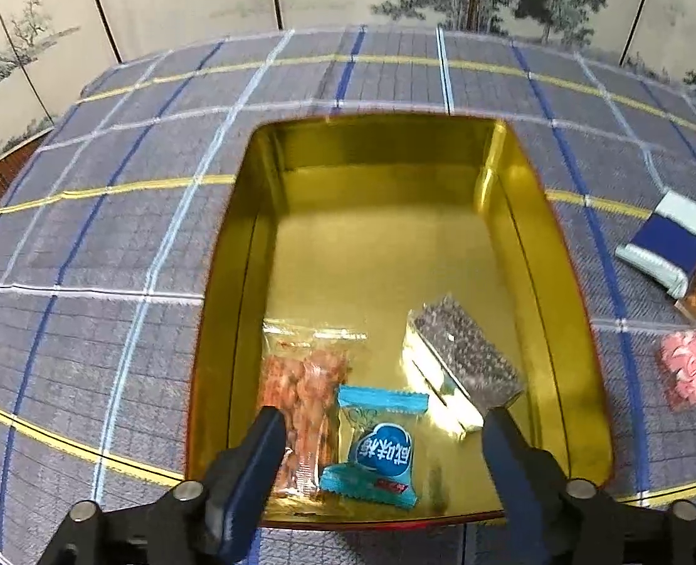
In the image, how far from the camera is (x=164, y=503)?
67mm

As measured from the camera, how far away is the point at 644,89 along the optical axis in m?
0.38

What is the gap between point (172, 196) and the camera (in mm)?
288

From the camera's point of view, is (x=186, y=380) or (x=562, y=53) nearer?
(x=186, y=380)

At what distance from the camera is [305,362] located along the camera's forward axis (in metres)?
0.18

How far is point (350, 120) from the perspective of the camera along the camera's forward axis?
0.25m

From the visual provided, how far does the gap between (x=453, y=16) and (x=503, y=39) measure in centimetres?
46.6

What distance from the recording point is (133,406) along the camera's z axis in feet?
0.64

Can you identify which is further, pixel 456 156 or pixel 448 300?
pixel 456 156

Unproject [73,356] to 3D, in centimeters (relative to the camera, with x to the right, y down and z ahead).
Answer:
(-19.3, 4.6, 21.5)

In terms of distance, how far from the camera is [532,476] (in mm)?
72

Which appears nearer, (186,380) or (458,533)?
(458,533)

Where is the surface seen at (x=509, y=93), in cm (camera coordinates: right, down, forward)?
(16.3, -20.3, 34.5)

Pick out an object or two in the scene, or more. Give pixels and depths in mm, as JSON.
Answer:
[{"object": "gold tin box", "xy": [236, 265], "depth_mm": 210}, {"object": "blue-wrapped candy", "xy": [380, 453], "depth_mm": 148}, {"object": "dark speckled packet", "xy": [464, 352], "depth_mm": 160}]

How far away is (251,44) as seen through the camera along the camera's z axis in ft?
1.49

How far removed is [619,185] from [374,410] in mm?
280

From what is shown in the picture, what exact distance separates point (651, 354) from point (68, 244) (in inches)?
17.88

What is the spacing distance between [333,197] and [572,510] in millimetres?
240
